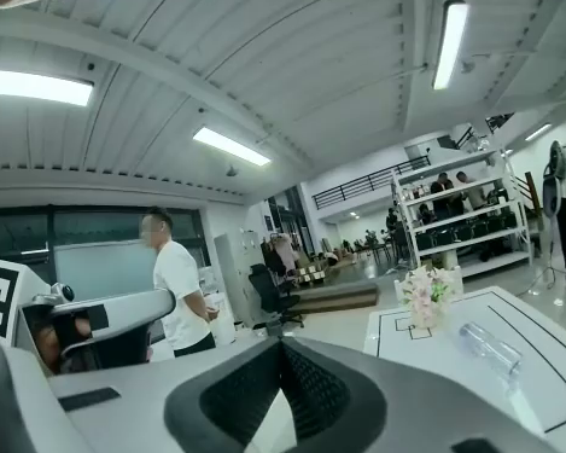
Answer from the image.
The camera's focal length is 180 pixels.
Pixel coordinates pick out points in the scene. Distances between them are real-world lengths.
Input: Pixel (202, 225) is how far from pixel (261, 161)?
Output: Around 1.96 metres
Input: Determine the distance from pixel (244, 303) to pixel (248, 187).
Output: Around 2.55 metres
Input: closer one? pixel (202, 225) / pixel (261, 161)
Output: Pixel (261, 161)
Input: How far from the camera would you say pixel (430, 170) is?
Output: Around 2.30 metres
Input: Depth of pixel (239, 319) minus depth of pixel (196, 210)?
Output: Around -0.63 metres
